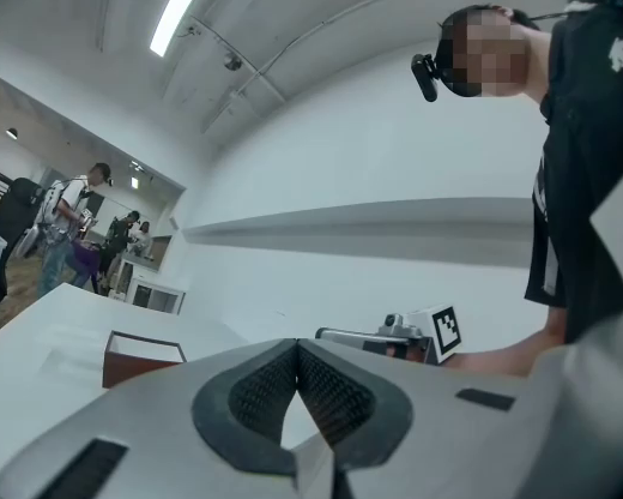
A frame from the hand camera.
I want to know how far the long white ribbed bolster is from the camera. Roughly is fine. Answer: I don't see a long white ribbed bolster.
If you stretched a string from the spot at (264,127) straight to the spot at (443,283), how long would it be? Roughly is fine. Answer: Somewhere around 217 centimetres.
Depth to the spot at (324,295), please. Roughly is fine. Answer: It's about 82 centimetres away.
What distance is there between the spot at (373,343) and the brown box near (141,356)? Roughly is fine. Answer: About 50 centimetres.
